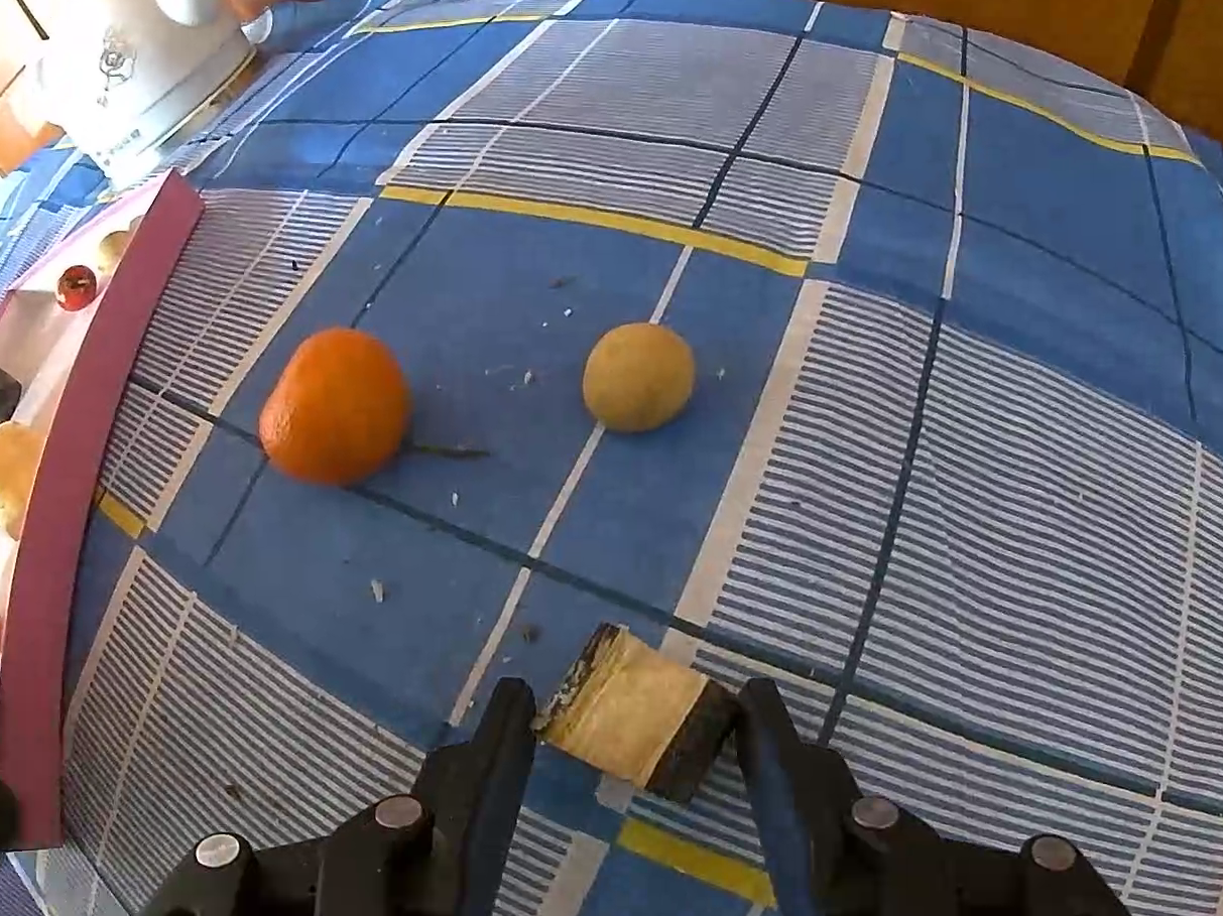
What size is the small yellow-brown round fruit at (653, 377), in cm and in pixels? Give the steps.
Physical span ≈ 2.7 cm
Edges: (582, 377), (696, 377)
Span in the image = 696 − 582 = 114 px
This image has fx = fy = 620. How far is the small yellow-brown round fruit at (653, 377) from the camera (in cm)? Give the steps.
Distance from the camera = focal length × physical span ÷ span in the image = 620 × 2.7 ÷ 114 = 14.7 cm
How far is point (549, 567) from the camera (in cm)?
14.3
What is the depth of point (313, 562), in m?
0.151
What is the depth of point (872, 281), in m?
0.159
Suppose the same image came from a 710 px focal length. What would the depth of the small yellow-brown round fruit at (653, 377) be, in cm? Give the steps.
Distance from the camera = focal length × physical span ÷ span in the image = 710 × 2.7 ÷ 114 = 16.8 cm
